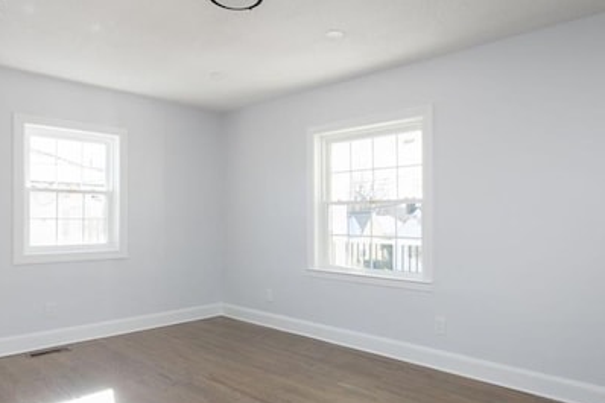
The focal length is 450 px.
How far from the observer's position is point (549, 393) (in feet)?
10.2

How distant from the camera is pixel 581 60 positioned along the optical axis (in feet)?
10.2

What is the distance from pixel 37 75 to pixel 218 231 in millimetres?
2608

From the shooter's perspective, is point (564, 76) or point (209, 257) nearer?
point (564, 76)

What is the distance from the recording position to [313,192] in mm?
4911

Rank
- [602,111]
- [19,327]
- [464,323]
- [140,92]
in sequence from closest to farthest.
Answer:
1. [602,111]
2. [464,323]
3. [19,327]
4. [140,92]

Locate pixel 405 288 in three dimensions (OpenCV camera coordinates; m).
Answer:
(0.92, 0.78, 4.01)

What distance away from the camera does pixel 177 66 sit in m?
4.18

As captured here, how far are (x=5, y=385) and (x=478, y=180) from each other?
396 cm

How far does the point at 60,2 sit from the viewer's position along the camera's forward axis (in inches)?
117

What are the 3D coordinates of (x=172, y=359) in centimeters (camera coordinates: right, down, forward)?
(-115, 141, 401)

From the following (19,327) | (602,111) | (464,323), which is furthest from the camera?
(19,327)

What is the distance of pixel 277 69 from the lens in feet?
14.0

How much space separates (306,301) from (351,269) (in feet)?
2.22

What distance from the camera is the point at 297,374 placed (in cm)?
360

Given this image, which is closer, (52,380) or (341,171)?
(52,380)

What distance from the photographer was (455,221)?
3.73 meters

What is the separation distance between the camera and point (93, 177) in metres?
4.97

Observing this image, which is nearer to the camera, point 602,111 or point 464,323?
point 602,111

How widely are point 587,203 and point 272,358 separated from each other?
2.80m

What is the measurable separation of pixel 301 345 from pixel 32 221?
9.60 ft

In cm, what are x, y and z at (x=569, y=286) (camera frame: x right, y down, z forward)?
(185, 59, 308)

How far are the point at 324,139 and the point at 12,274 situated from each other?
3312mm
